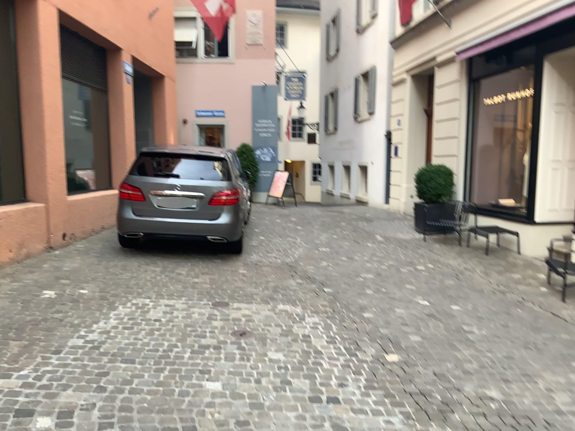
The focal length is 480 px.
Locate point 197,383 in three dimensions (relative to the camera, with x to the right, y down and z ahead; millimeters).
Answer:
(-545, 1078, 3057)

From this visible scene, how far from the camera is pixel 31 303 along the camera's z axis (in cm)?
425

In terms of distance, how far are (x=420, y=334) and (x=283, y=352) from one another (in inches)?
55.1

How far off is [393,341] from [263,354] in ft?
3.98

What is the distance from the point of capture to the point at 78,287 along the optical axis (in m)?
4.84

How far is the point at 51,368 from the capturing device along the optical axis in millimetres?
3061

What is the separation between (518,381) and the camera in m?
3.54

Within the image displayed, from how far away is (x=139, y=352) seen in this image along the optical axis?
11.3 ft

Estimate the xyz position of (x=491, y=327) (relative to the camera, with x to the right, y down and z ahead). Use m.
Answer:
(2.04, 1.09, 4.64)

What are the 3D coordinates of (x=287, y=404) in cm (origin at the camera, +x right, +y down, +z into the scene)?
(3, 115, 291)

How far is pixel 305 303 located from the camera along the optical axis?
16.2ft

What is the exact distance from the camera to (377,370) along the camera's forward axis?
352cm

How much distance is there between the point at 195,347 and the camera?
361cm

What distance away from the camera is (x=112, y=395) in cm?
281
